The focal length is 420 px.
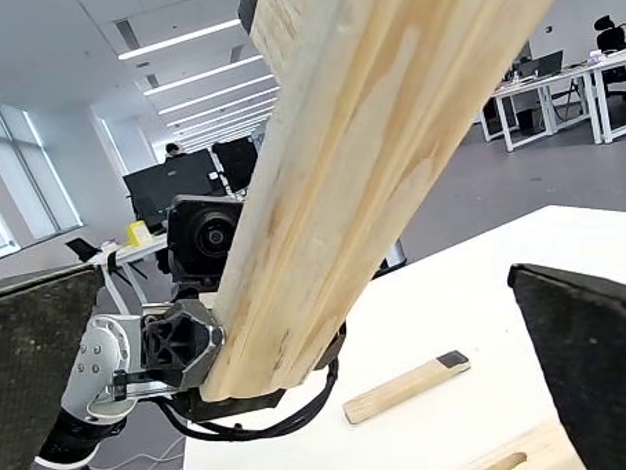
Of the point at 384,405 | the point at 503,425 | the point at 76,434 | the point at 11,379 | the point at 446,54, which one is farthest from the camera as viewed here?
the point at 384,405

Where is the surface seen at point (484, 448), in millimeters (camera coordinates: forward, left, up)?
(321, -133, -166)

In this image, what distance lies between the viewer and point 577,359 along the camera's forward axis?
0.07 meters

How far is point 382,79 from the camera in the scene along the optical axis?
0.09 m

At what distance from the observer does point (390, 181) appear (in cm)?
10.3

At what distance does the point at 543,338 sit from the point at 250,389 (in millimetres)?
101

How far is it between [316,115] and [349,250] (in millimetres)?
40

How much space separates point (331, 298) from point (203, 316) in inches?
1.89

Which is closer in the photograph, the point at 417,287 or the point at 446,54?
the point at 446,54

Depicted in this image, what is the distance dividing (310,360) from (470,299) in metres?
0.46

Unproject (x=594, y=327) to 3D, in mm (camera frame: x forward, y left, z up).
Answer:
(68, -46, -15)

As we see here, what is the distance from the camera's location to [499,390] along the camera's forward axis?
0.38 m

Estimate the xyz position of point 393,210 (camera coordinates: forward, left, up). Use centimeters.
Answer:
(10.9, -2.1, 0.6)

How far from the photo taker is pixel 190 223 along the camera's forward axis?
214 millimetres

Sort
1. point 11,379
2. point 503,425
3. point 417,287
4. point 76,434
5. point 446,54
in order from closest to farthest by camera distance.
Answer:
1. point 11,379
2. point 446,54
3. point 76,434
4. point 503,425
5. point 417,287

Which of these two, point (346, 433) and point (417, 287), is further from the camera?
point (417, 287)

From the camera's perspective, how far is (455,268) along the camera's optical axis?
0.67 meters

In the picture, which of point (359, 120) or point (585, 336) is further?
point (359, 120)

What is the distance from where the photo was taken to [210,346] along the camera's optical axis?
0.446 feet

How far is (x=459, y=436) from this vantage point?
34.1 centimetres

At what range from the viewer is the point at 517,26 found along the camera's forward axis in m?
0.09

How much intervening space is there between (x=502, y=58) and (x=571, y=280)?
0.155 ft

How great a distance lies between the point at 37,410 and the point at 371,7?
94 mm
